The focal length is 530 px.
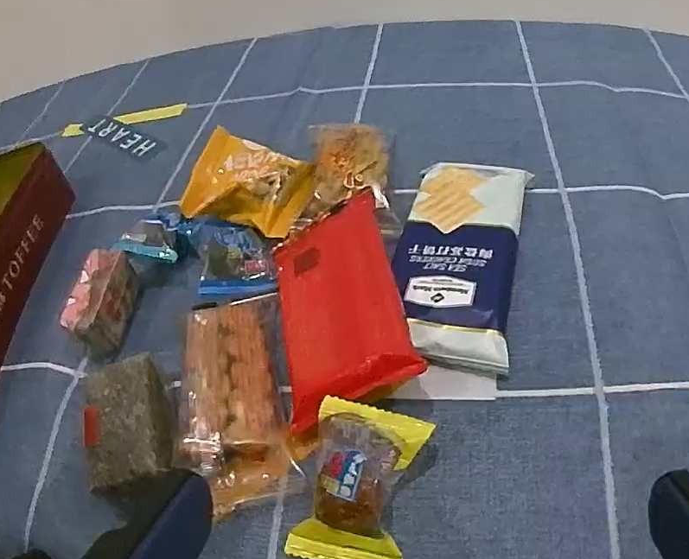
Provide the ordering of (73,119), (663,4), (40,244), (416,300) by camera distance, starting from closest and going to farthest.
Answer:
(416,300), (40,244), (663,4), (73,119)

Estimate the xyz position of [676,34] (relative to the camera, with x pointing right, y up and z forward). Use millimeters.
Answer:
(302, 242, 393)

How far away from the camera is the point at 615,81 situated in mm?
346

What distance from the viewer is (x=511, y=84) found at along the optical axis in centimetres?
35.7

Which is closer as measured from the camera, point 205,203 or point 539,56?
point 205,203

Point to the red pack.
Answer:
(344, 306)

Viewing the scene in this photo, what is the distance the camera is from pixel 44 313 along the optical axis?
0.288 meters

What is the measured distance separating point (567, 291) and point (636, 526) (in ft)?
0.368

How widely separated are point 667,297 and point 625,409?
6.7cm

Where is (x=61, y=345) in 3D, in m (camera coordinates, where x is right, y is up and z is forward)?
(-0.160, -0.033, 0.267)

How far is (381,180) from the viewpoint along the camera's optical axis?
0.284 metres

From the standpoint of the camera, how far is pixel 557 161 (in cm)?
29.2

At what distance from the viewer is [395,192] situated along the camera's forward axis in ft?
0.968

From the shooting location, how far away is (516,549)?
16.2 centimetres

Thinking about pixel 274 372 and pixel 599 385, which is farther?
pixel 274 372

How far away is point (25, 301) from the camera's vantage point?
0.299 metres

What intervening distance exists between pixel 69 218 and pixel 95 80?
251 mm

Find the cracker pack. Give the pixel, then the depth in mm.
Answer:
(463,261), 232 mm

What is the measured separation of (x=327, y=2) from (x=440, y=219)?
0.313 m
